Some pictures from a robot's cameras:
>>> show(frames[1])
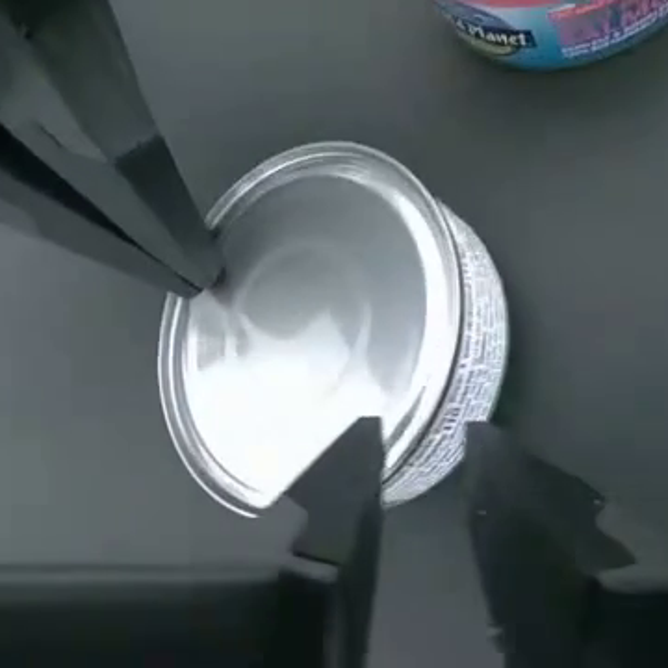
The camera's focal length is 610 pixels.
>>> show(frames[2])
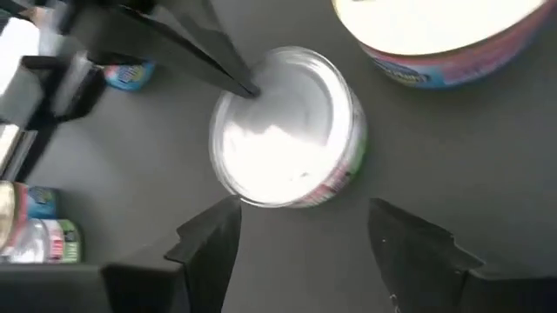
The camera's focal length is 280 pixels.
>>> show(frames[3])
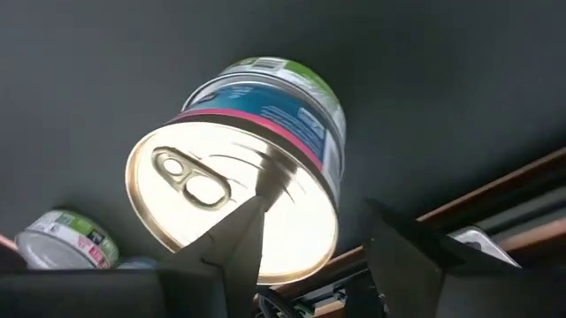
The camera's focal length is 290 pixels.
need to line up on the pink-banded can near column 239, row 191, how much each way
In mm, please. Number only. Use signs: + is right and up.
(-28, 5)
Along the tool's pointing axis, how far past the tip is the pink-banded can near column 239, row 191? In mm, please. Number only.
6
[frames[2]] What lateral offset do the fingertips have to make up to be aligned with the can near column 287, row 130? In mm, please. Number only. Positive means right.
-7
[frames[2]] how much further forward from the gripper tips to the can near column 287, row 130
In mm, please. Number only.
44
